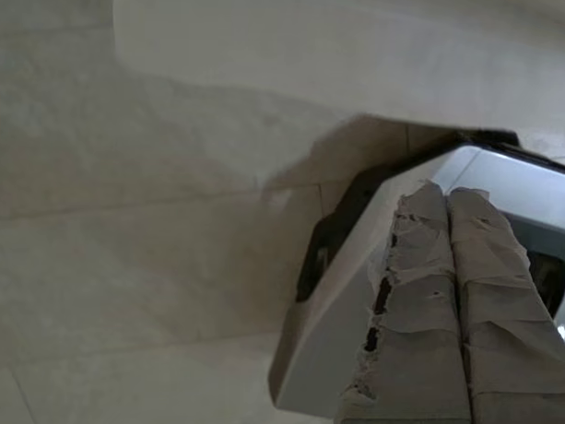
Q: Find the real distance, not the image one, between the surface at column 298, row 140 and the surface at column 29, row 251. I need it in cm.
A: about 58.6 cm
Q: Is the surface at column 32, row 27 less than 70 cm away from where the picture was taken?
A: no
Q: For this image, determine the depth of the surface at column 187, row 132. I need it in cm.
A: about 117.3 cm
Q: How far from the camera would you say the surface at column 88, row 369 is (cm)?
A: about 140.7 cm
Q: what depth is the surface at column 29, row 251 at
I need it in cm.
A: about 129.9 cm
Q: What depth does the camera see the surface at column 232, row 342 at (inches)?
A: about 53.3 in
